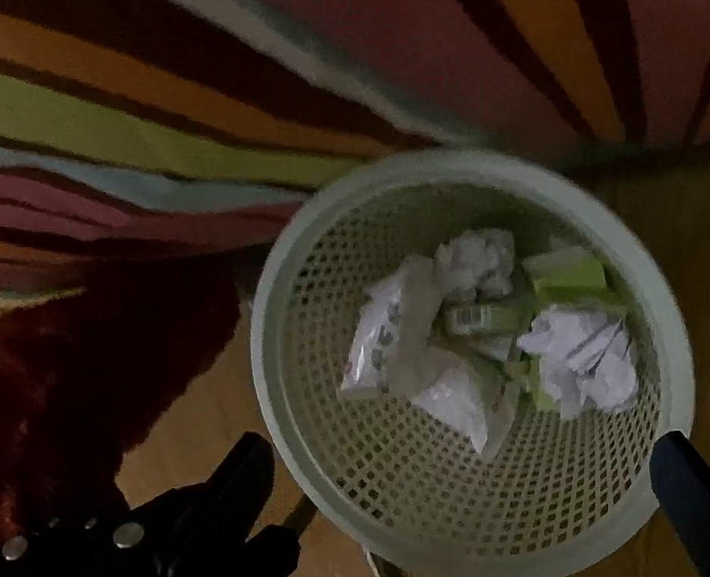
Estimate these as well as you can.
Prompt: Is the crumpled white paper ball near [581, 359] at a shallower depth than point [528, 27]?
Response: Nope

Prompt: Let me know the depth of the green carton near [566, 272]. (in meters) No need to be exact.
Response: 0.32 meters

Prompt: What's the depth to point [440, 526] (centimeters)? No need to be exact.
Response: 27 centimeters

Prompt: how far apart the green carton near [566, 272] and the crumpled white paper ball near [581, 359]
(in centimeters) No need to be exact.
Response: 11 centimeters

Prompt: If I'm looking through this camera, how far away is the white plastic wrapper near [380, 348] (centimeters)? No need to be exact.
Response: 31 centimeters

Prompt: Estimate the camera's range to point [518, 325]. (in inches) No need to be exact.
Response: 14 inches

